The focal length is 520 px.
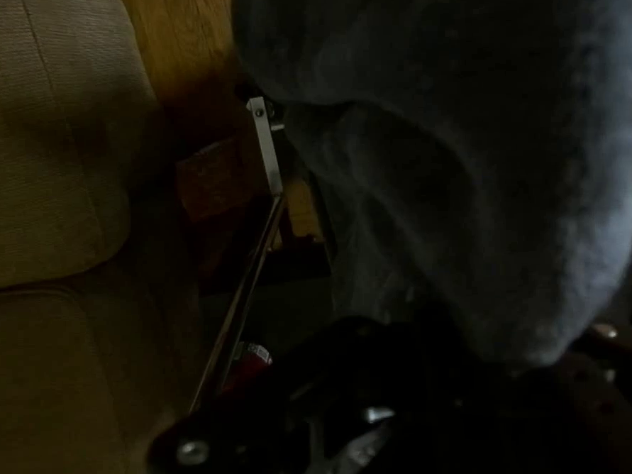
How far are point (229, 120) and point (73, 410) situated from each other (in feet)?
1.817

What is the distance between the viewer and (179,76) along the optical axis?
3.177ft

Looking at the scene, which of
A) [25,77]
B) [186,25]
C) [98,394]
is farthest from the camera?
[186,25]

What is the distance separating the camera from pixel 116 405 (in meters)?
0.720

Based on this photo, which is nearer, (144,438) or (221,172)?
(144,438)

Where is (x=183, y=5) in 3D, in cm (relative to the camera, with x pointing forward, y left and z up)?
(92.5, 23.0, 40.4)

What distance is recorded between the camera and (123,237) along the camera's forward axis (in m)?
0.711

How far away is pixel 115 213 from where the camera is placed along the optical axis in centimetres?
68.8

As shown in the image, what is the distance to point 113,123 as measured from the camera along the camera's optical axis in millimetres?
750

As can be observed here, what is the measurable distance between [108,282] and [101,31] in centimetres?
36.3

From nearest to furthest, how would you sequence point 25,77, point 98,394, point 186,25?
1. point 25,77
2. point 98,394
3. point 186,25

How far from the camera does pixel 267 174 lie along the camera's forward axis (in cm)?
93.1

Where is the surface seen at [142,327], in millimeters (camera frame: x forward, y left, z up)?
(767, 249, -130)

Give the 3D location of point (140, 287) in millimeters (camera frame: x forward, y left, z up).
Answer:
(768, 251, -72)

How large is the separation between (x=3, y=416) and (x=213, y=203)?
1.542ft

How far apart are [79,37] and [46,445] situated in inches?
21.21

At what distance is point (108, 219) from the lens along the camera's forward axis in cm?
67.9

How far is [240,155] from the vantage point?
101.5cm

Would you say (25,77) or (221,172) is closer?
(25,77)

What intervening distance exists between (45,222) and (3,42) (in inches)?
7.64

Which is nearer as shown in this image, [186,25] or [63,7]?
[63,7]

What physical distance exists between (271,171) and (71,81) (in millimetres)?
370

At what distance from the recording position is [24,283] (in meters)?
0.654
